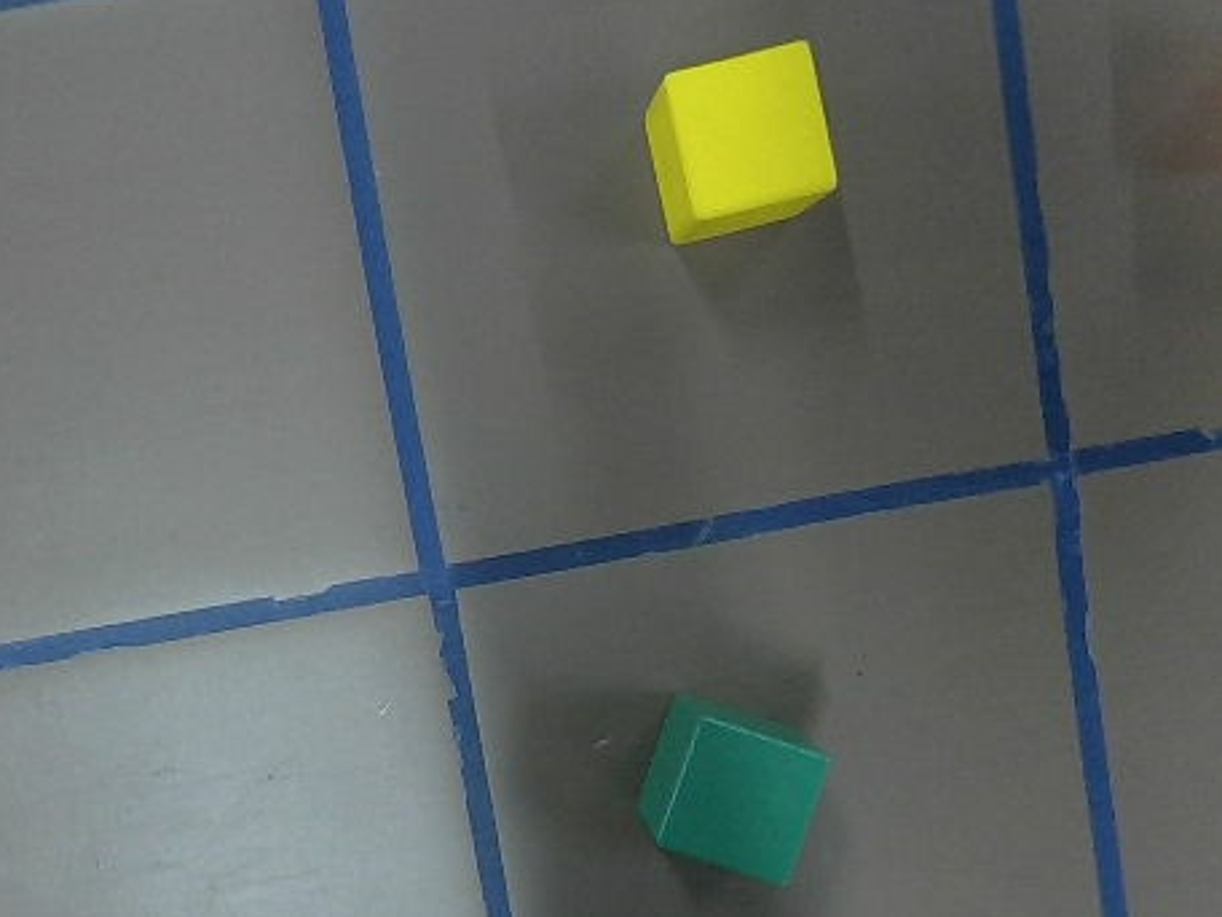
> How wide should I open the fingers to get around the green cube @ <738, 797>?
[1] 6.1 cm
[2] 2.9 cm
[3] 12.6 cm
1
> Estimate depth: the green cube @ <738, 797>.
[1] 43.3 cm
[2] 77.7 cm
1
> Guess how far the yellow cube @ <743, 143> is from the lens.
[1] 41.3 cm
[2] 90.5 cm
1
